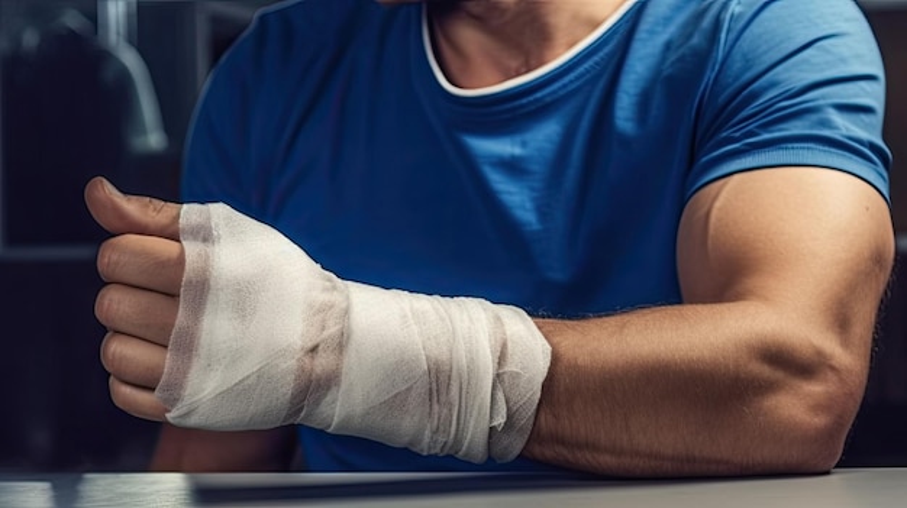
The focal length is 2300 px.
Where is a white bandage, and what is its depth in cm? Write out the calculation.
Pixel: (342, 349)
Opposite edges: (180, 306), (536, 401)
Size in pixels = √((536 − 180)² + (401 − 306)²) = 368 px
Real size ≈ 18.5 cm
Distance from the camera = focal length × real size / size in pixels = 2300 × 18.5 / 368 = 115.6 cm
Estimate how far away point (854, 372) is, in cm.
126.7
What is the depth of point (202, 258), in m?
1.143
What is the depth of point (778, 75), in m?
1.386
